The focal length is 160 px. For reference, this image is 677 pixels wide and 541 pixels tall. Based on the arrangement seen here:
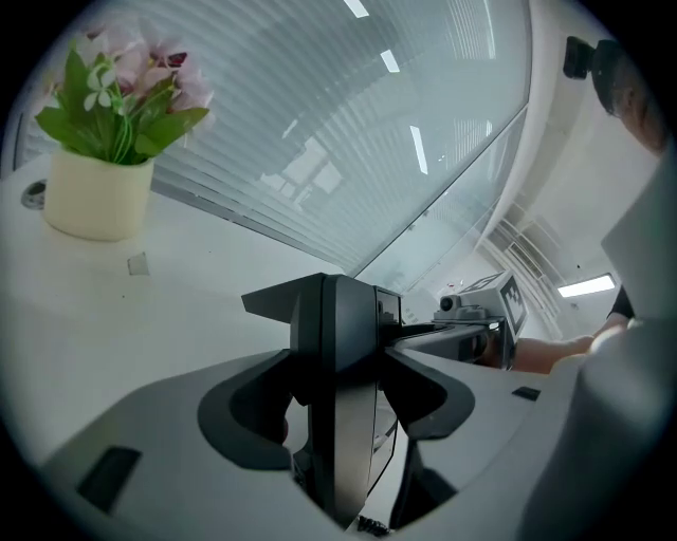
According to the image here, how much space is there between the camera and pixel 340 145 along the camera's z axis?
307mm

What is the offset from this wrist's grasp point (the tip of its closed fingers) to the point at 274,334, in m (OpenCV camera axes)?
(-0.113, 0.052, 0.136)

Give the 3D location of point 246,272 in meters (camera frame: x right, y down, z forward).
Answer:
(-0.167, 0.001, 0.273)

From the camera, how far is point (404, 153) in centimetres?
39.9

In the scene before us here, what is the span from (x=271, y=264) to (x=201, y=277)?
15.9 cm

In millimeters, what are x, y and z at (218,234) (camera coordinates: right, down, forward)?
(-223, -71, 255)

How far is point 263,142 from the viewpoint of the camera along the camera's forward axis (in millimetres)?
233

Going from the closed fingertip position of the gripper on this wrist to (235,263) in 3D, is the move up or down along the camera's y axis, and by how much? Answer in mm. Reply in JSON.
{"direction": "up", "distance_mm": 68}

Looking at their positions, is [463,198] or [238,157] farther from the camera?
[463,198]

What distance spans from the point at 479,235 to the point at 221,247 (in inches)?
122.04

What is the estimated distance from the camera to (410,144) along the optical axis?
0.379 meters

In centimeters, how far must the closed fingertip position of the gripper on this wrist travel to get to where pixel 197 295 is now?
20.8

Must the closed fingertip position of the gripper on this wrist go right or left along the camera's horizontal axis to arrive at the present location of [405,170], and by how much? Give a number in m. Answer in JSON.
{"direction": "right", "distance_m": 0.218}

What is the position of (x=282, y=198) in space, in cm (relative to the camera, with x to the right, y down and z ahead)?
(-12.9, -17.4, 34.7)

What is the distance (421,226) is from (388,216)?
0.329m

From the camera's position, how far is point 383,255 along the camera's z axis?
0.813 meters

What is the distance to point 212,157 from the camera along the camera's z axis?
20.5 cm

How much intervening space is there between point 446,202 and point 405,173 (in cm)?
47.9

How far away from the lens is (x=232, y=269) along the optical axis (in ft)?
0.811

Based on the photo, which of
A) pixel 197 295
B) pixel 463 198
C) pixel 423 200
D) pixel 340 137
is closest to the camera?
pixel 197 295

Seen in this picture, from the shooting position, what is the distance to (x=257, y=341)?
21.4cm

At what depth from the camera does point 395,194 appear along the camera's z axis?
0.522m

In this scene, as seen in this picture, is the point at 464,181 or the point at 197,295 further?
the point at 464,181

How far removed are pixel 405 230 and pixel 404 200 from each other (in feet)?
0.665

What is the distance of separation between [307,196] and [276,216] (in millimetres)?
93

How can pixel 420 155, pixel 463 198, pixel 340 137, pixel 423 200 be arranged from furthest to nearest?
pixel 463 198, pixel 423 200, pixel 420 155, pixel 340 137

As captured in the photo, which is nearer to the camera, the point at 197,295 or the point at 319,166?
the point at 197,295
